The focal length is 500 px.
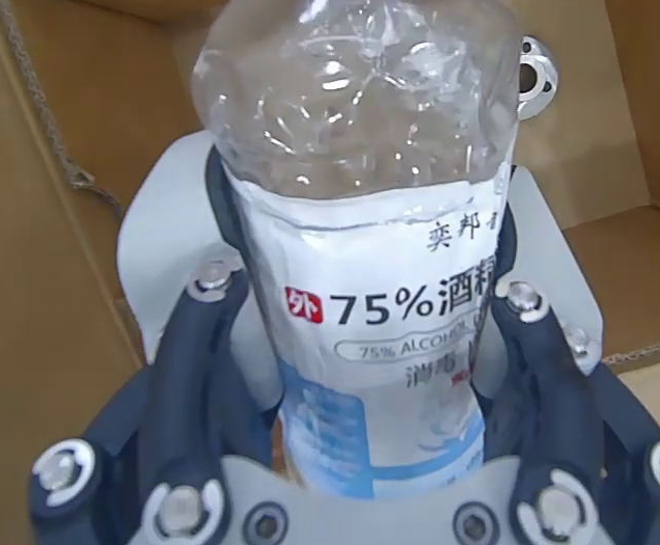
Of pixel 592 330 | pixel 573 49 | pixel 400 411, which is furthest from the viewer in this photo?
pixel 573 49

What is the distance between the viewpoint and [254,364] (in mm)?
103

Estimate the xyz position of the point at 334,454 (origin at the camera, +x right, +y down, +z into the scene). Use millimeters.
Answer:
(1, 42, 127)

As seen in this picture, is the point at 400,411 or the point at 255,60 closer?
the point at 255,60

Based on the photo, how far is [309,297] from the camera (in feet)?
0.32

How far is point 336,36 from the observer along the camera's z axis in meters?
0.07

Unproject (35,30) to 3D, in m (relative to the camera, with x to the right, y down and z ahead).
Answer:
(-0.136, -0.110, 0.219)

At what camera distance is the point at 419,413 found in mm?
115

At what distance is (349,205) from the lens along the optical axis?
8.2 cm

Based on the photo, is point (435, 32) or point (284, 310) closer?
point (435, 32)

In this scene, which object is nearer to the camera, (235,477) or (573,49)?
(235,477)

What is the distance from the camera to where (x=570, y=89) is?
30.5cm

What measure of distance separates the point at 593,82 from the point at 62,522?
1.143ft

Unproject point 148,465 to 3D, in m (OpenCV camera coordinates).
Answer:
(-0.025, 0.026, 0.075)

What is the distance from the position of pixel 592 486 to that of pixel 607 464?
0.57 inches

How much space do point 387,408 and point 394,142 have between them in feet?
0.20

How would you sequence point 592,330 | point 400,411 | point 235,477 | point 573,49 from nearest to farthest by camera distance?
1. point 235,477
2. point 592,330
3. point 400,411
4. point 573,49

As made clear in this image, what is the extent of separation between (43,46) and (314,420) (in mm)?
213

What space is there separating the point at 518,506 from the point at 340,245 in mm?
45

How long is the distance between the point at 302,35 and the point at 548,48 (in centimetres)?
28.9

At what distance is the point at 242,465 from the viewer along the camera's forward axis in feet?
0.23

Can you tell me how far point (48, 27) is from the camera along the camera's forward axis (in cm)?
22.6

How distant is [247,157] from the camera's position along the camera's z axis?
0.09 metres
